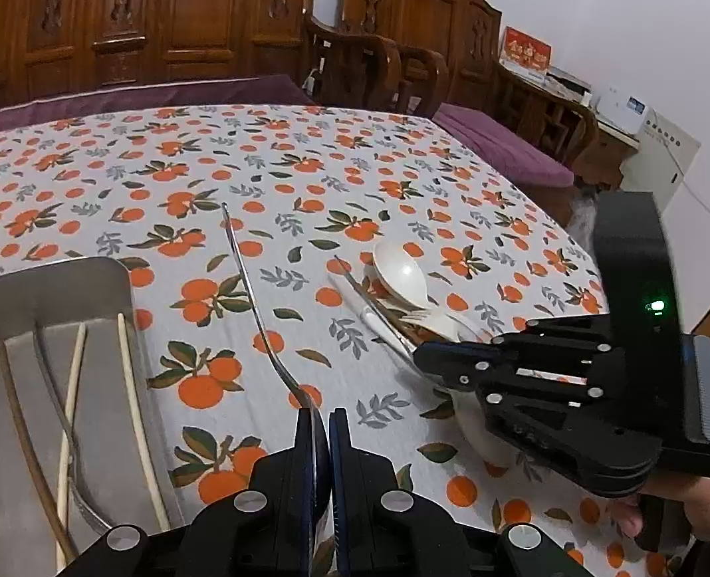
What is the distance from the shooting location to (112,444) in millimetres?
185

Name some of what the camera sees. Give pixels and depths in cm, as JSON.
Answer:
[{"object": "thin metal utensil", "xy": [257, 306], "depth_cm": 29.4}]

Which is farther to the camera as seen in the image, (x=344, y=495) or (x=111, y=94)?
(x=111, y=94)

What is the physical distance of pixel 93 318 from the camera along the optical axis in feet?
0.783

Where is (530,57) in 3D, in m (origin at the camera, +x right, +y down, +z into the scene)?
(0.795, -1.038, 1.497)

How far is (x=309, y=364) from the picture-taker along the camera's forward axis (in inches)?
10.49

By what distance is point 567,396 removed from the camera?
164 mm

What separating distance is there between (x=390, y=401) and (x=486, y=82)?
1.631 meters

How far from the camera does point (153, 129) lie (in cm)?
49.0

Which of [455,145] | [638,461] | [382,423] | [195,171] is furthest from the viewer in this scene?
[455,145]

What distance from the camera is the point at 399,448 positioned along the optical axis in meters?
0.236

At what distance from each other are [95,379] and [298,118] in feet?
1.732

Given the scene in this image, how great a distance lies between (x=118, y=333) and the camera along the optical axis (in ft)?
0.785

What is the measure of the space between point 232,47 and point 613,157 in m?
1.528

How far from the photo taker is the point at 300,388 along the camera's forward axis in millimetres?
248

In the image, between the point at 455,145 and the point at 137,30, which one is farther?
the point at 137,30

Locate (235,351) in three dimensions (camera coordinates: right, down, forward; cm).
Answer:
(-7.9, 4.1, 25.9)

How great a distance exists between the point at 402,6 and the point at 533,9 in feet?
2.303
